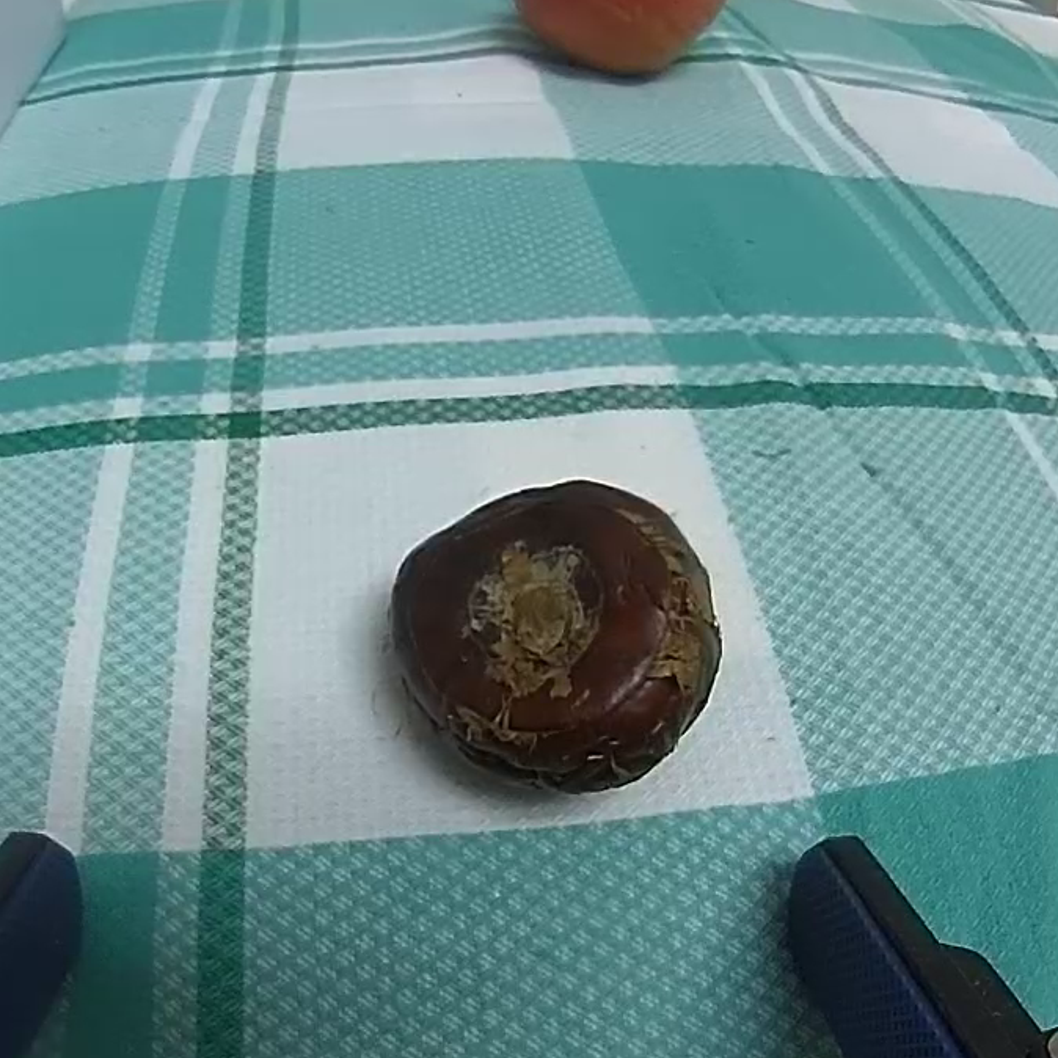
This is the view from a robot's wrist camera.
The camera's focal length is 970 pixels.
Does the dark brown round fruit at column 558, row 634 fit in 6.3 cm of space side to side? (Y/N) Y.
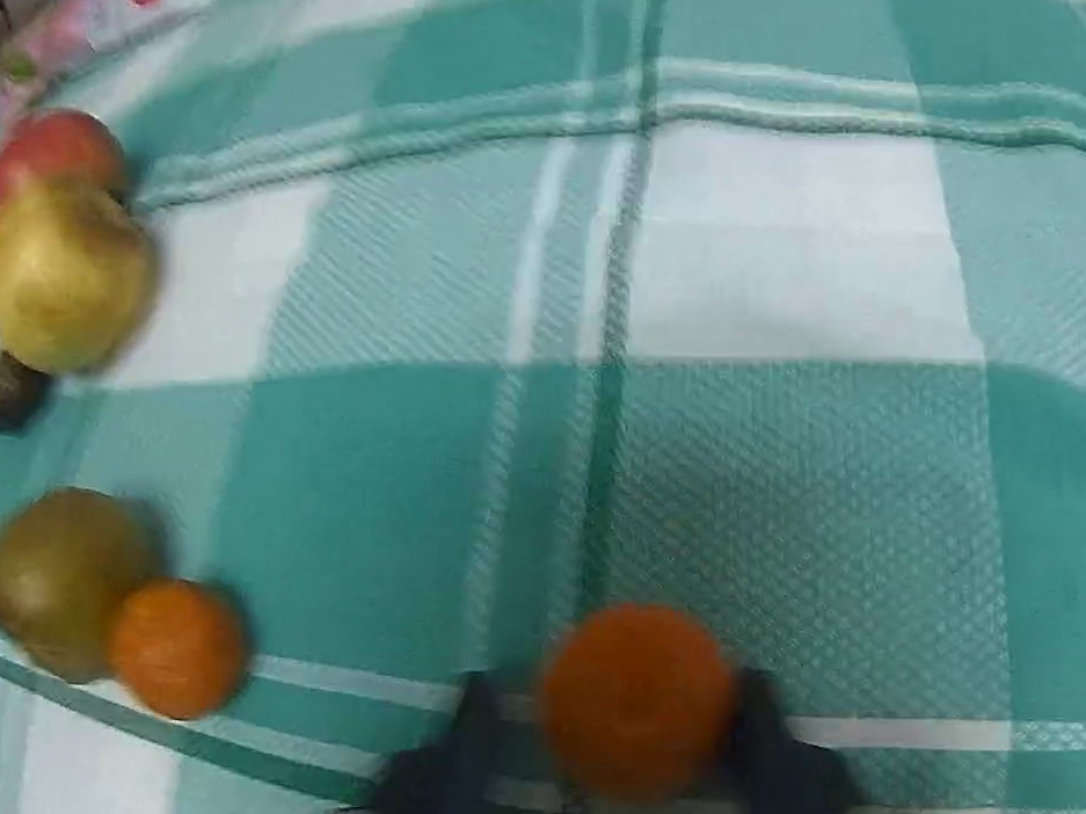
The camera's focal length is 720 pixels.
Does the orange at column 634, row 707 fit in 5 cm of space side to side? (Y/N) Y.
